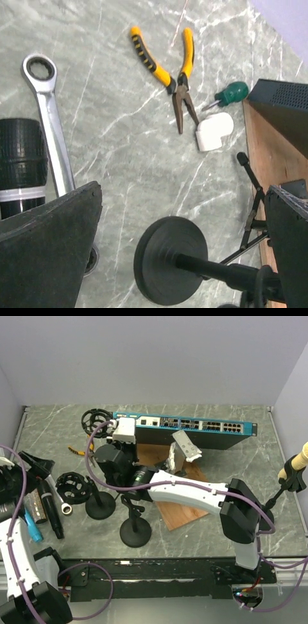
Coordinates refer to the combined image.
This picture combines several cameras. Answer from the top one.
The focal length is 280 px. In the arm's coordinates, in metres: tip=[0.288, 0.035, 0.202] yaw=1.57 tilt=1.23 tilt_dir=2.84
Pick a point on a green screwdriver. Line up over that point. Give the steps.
Green screwdriver: at (231, 95)
Going straight down, the gripper lands at: (70, 203)
Gap right in the image ≈ 0.221 m
Gap up in the image ≈ 0.182 m
Image right, in the arm's axes = (cos(yaw), sin(yaw)) = (cos(1.57), sin(1.57)) = (0.001, 1.000)
Image up, in the arm's axes = (-sin(yaw), cos(yaw)) = (-1.000, 0.001)
Move = gap right · image right + gap up · image up = 0.221 · (0.001, 1.000) + 0.182 · (-1.000, 0.001) = (-0.182, 0.221) m
New position = tip + move = (0.288, 0.035) + (-0.182, 0.221) = (0.106, 0.256) m
Length of the move = √((-0.182)² + 0.221²) = 0.286 m
Lined up before moving (within 0.02 m)? 0.286 ≥ 0.02, so no
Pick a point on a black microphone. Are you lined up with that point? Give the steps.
Black microphone: at (19, 161)
Going straight down, the gripper lands at: (70, 203)
Gap right in the image ≈ -0.058 m
Gap up in the image ≈ 0.030 m
Image right, in the arm's axes = (cos(yaw), sin(yaw)) = (cos(1.57), sin(1.57)) = (0.001, 1.000)
Image up, in the arm's axes = (-sin(yaw), cos(yaw)) = (-1.000, 0.001)
Move = gap right · image right + gap up · image up = -0.058 · (0.001, 1.000) + 0.030 · (-1.000, 0.001) = (-0.030, -0.058) m
New position = tip + move = (0.288, 0.035) + (-0.030, -0.058) = (0.258, -0.023) m
Length of the move = √((-0.030)² + (-0.058)²) = 0.065 m
Lined up (within 0.02 m)? 0.065 ≥ 0.02, so no
